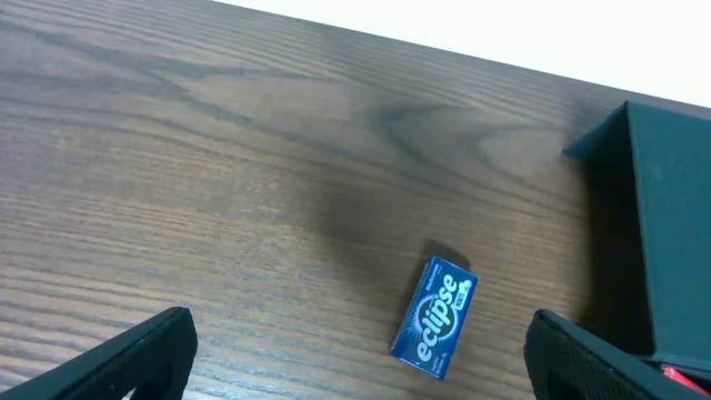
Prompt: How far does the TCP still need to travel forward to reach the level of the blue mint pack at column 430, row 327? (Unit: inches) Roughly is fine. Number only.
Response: 5

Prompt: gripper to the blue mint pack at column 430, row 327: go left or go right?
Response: right

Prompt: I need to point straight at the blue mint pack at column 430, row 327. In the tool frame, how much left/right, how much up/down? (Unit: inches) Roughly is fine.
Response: right: 2; down: 5

